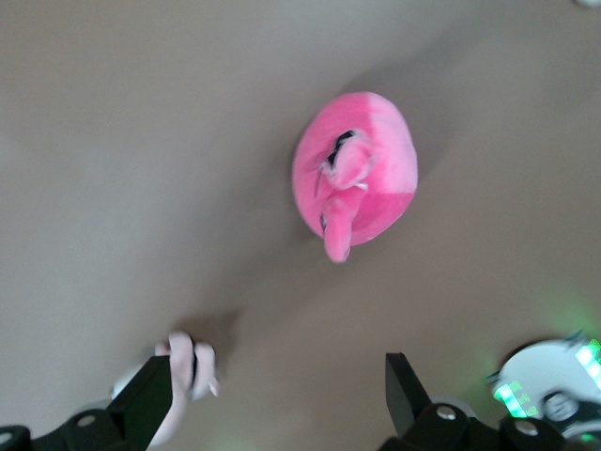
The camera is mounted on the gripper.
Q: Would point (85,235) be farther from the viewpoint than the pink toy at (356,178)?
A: Yes
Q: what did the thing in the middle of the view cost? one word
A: Unknown
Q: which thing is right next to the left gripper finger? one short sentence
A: A pale pinkish-white, soft-looking object is next to the left finger and partly hidden by it.
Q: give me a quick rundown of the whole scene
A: A bright pink plush toy lies on a plain grey-brown surface. Two black gripper fingers come in from the bottom edge, with a pale soft-looking object partly behind the left one. At the lower right there's part of a rounded white and black object with glowing green lights.
